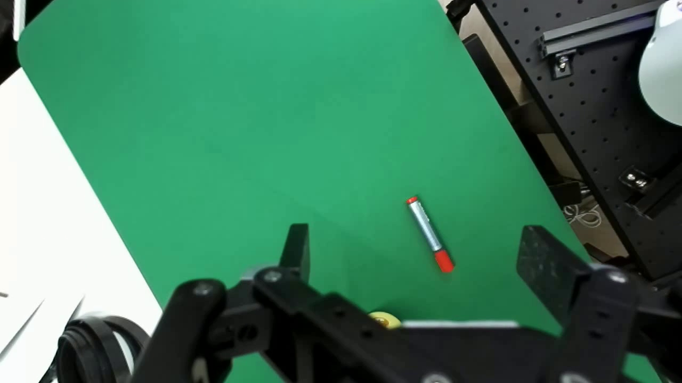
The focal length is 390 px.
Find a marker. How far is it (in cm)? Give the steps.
Position in the image: (415, 206)
Edge pixels: (411, 197), (449, 271)
Size in the image = √((449 − 411)² + (271 − 197)²) = 83 px
Actual size ≈ 12.9 cm
Depth = focal length × actual size ÷ size in the image = 390 × 12.9 ÷ 83 = 60.6 cm
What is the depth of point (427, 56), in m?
0.584
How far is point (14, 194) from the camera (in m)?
0.816
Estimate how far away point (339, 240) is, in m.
0.652
